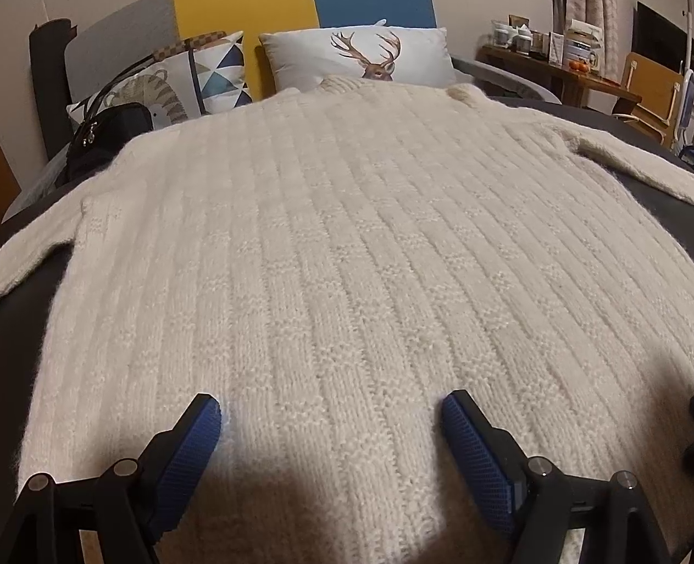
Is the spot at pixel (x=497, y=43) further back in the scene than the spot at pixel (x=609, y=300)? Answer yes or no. Yes.
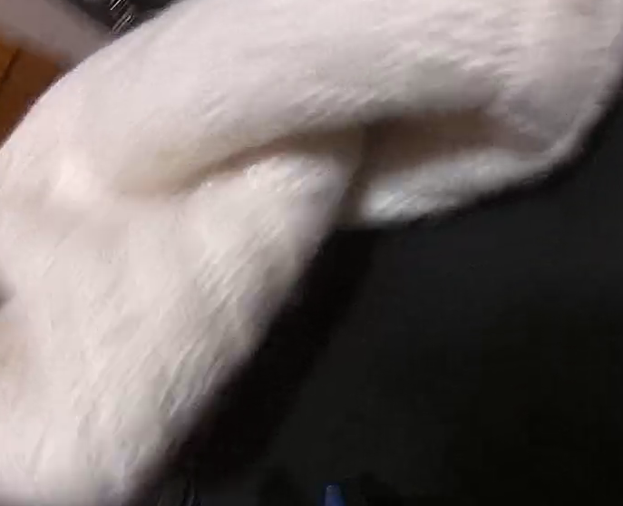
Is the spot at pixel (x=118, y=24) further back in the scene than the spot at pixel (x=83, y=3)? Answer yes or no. No.
